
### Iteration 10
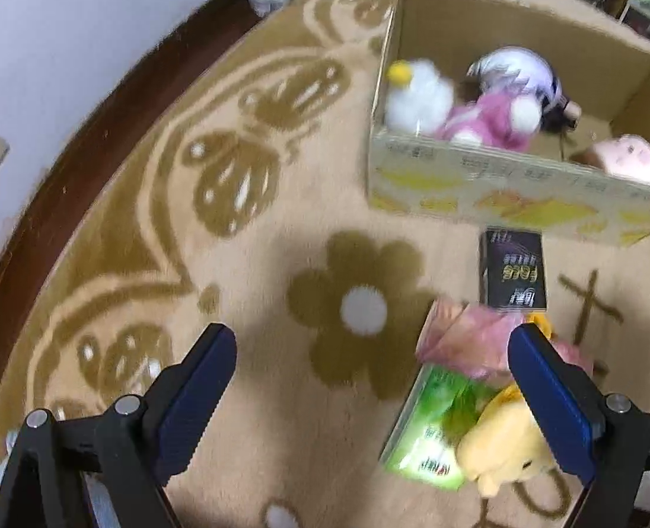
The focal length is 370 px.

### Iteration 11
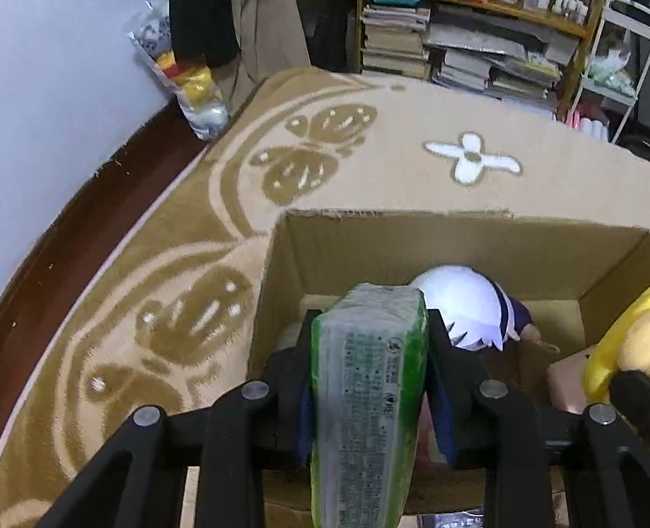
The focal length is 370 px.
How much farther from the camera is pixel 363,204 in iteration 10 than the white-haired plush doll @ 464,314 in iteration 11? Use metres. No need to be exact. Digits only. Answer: 0.09
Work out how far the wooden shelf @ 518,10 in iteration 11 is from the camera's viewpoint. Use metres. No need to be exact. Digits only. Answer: 0.71
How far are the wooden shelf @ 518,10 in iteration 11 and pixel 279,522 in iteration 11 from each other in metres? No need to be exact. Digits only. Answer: 1.14
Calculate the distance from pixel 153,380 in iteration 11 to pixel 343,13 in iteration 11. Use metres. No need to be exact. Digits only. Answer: 1.07
